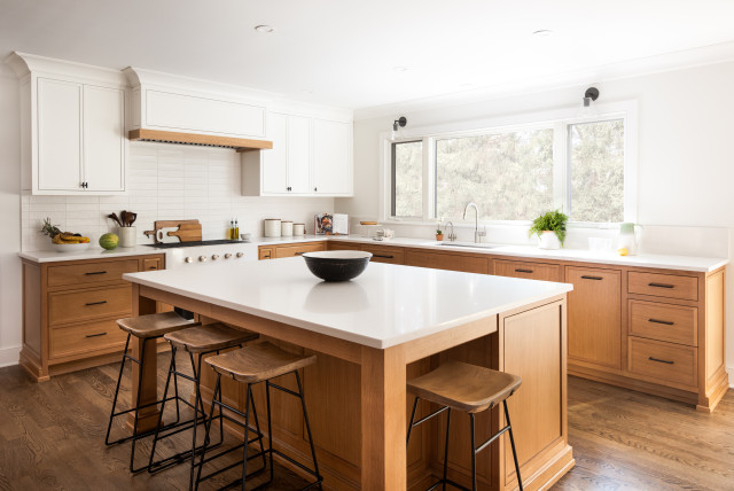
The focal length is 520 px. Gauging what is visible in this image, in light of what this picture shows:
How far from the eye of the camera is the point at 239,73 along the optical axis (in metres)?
4.67

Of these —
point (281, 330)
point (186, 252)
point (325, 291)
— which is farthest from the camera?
point (186, 252)

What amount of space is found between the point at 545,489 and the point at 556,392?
1.49 ft

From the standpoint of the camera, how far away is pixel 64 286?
4.11 metres

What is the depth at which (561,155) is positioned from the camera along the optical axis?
4812 millimetres

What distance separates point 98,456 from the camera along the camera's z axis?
2807mm

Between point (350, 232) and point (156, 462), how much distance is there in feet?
14.3

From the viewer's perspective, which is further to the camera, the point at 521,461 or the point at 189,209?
the point at 189,209

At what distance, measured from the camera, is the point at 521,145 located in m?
5.20

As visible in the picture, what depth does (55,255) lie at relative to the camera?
4172 mm

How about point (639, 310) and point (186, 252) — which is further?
point (186, 252)

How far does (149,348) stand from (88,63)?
2.65 meters

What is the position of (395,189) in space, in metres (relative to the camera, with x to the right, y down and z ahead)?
(0.34, -0.68, 6.37)

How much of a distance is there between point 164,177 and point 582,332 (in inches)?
162

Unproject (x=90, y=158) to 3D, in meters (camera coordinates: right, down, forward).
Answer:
(-2.37, -0.74, 4.47)

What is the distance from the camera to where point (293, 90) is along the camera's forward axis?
530 cm

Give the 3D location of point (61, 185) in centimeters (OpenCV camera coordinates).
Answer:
(-253, -50, 433)

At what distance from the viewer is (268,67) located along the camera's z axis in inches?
175

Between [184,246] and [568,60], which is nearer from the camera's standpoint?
[568,60]

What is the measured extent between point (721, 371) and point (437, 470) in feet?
8.67

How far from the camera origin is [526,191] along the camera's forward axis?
5164 millimetres

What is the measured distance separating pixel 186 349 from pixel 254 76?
10.2 ft

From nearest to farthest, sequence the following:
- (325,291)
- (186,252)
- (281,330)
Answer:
(281,330) → (325,291) → (186,252)
